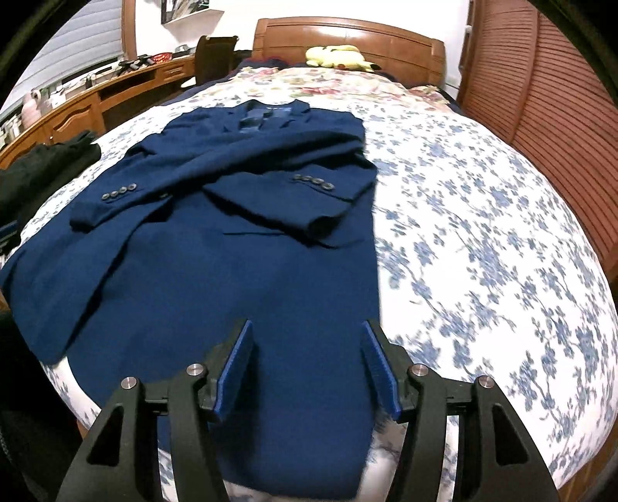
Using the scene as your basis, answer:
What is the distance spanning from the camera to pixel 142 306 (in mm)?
135

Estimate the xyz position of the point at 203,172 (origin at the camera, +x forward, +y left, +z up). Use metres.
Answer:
(0.215, 0.107, 0.093)

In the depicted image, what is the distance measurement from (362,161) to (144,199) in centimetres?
26.4

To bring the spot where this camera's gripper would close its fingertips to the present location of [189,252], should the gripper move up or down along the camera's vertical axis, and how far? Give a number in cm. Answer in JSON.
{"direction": "up", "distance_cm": 4.5}

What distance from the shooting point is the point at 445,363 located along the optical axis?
12.3cm

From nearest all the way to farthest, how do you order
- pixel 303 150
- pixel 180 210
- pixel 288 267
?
pixel 288 267, pixel 180 210, pixel 303 150

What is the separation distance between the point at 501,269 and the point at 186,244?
0.956ft

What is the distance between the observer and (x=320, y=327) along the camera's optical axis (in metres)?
0.135

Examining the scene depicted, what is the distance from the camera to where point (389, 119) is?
461 mm

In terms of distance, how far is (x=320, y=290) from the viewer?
0.504ft

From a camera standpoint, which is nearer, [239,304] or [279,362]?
[279,362]

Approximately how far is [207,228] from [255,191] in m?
0.058

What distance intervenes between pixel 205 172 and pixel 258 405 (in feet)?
0.706

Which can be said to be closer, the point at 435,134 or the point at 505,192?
the point at 505,192

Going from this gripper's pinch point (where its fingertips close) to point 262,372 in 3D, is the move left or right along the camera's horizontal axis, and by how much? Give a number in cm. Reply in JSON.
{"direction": "left", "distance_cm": 2.5}

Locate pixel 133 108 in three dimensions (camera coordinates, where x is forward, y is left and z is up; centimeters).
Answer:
(102.3, 117.2, 104.4)

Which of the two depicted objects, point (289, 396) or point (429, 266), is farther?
point (429, 266)

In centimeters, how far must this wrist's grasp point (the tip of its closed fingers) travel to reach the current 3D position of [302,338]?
0.7

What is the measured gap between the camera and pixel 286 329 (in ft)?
0.436

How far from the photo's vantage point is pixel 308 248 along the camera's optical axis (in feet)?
0.593

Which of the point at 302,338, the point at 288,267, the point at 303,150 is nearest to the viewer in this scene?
the point at 302,338

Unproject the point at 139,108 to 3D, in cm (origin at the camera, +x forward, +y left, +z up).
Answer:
(106.6, 115.6, 106.8)

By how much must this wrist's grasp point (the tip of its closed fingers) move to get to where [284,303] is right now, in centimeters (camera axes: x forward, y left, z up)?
(1.6, 1.6, 1.2)

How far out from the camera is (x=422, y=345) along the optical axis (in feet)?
0.437

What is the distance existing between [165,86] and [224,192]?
1863 millimetres

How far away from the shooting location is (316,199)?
0.214 meters

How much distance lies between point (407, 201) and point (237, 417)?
0.256m
